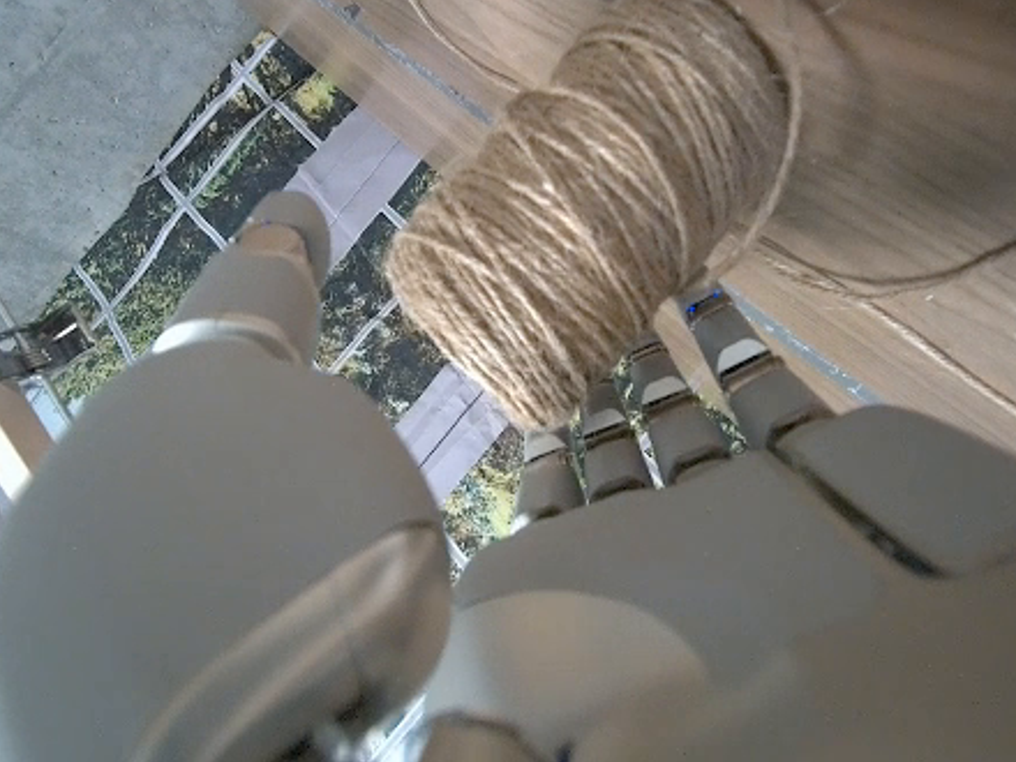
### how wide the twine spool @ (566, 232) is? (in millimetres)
63 millimetres

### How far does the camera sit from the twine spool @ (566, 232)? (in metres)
0.122 metres

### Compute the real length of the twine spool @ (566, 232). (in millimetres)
104 millimetres

